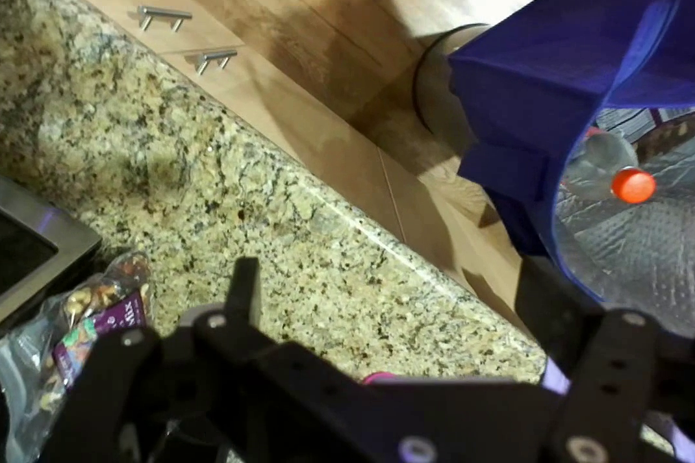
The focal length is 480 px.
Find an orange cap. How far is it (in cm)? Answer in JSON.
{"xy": [634, 184], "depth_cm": 44.0}
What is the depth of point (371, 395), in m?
0.084
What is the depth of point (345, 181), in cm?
69.5
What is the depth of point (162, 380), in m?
0.110
